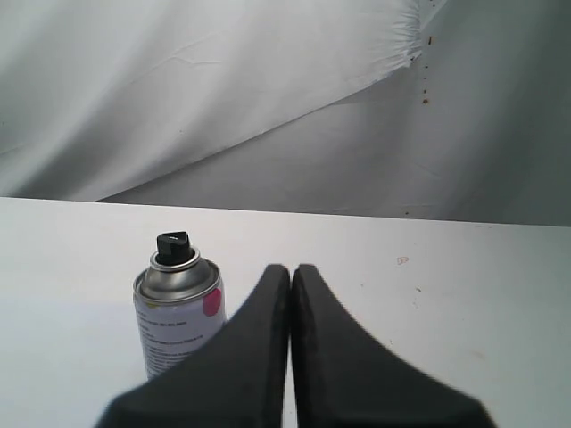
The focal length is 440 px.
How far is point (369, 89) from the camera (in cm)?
92.0
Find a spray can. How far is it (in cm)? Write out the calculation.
Location: (177, 307)
Endpoints: (135, 309), (223, 293)
Apparent size = sqrt((223 - 135)^2 + (309 - 293)^2) = 89 px
Physical size ≈ 5.8 cm
Distance = focal length * physical size / apparent size = 440 * 5.8 / 89 = 28.7 cm
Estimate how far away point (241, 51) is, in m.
0.930
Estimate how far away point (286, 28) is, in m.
0.896
